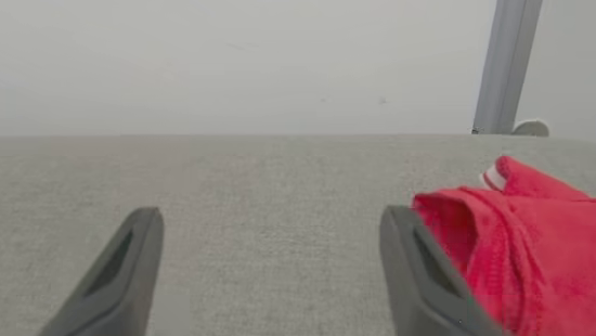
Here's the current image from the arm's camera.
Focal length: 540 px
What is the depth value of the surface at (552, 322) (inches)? Approximately 8.0 in
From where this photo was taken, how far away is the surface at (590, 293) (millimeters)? Approximately 217 mm
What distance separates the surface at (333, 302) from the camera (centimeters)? Approximately 26.3 cm
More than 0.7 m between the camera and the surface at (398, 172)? No
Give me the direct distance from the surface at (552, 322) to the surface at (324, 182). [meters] Approximately 0.178 m
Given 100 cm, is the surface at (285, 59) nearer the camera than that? Yes
